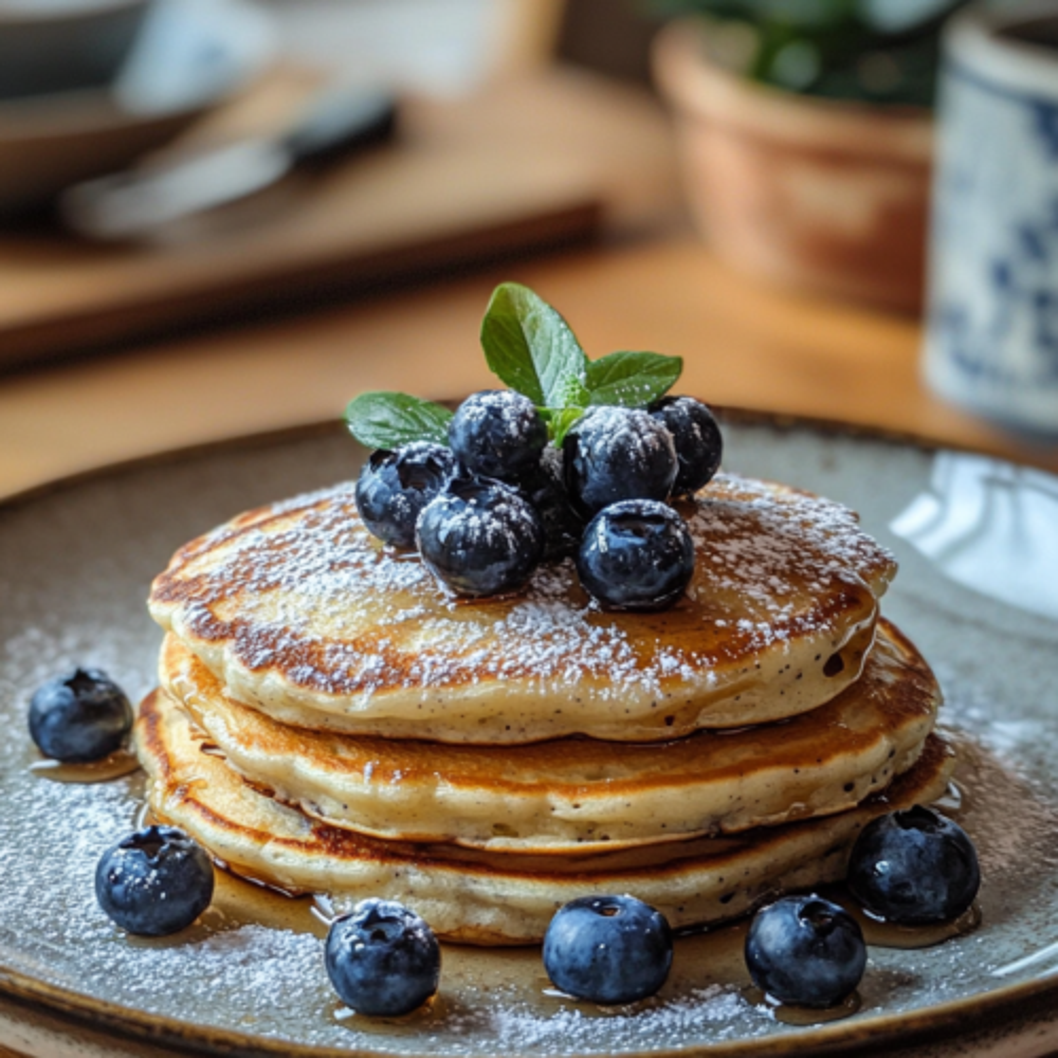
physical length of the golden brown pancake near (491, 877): 99 mm
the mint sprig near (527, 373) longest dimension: 47 mm
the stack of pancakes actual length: 102 mm
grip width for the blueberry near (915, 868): 17 mm
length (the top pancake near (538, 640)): 92 mm
